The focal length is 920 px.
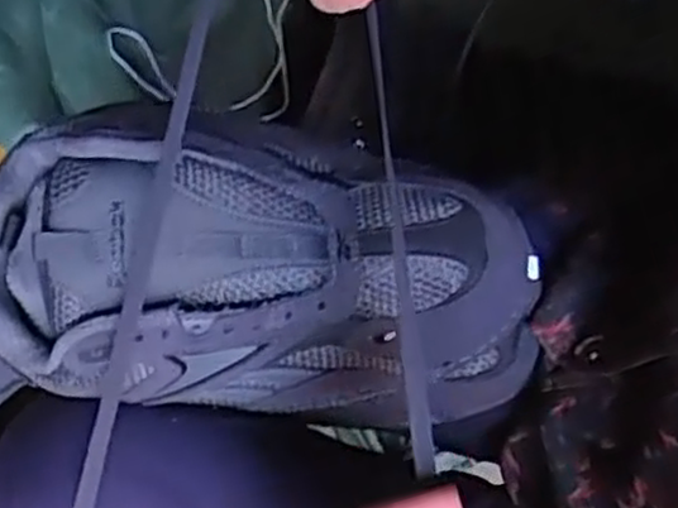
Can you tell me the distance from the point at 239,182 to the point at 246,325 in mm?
58

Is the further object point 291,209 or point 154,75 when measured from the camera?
point 154,75

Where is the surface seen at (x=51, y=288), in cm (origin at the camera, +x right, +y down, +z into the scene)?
(-11.3, 1.4, 35.1)

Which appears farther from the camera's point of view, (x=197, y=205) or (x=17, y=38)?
(x=17, y=38)

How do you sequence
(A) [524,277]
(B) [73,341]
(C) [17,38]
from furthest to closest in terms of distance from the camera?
(C) [17,38] > (A) [524,277] > (B) [73,341]

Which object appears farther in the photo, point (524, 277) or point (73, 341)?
point (524, 277)

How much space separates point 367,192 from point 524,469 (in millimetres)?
149

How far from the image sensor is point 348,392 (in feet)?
1.34

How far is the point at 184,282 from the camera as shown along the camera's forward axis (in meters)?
0.36

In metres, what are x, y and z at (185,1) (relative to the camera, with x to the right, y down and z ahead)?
(-0.187, -0.306, 1.104)

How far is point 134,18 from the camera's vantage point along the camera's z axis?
1.05 metres

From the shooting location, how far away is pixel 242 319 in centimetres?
36.5

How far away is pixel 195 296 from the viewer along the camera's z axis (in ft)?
1.20

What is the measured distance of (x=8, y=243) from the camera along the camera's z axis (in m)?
0.38

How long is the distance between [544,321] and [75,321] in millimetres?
196

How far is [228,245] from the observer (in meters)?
0.36

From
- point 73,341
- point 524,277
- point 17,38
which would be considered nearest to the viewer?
point 73,341

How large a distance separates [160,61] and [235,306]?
0.75 meters

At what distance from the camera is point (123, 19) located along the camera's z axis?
1037 mm

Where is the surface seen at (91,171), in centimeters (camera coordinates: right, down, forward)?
(-9.8, -3.3, 35.8)

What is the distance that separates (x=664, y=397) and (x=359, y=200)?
0.14m

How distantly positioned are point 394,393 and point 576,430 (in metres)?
0.08

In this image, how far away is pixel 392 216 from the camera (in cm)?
38.7
